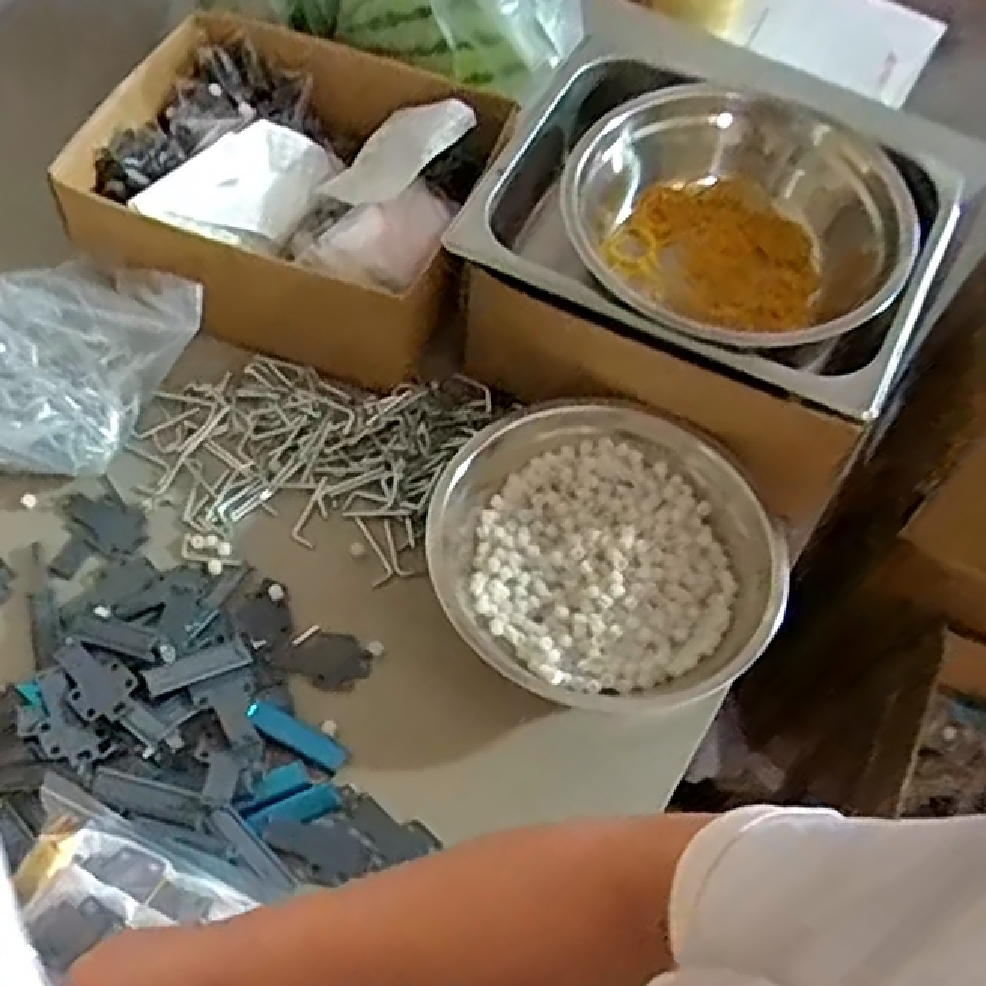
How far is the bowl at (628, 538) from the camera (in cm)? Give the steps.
Edges: (426, 556), (789, 556)
Real size ≈ 27.1 cm
Size in the image = 789 - 426 = 363 px
Focal length ≈ 940 px
Distance from the camera = focal length · real size / size in the image = 940 · 27.1 / 363 = 70.2 cm
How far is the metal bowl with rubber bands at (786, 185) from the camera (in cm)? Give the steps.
Edges: (561, 217), (917, 217)
Real size ≈ 27.0 cm
Size in the image = 917 - 561 = 356 px
Distance from the camera = focal length · real size / size in the image = 940 · 27.0 / 356 = 71.3 cm
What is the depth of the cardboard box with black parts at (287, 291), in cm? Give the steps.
Edges: (52, 160), (451, 294)
Real size ≈ 36.7 cm
Size in the image = √((451 - 52)² + (294 - 160)²) = 421 px
Distance from the camera = focal length · real size / size in the image = 940 · 36.7 / 421 = 81.9 cm
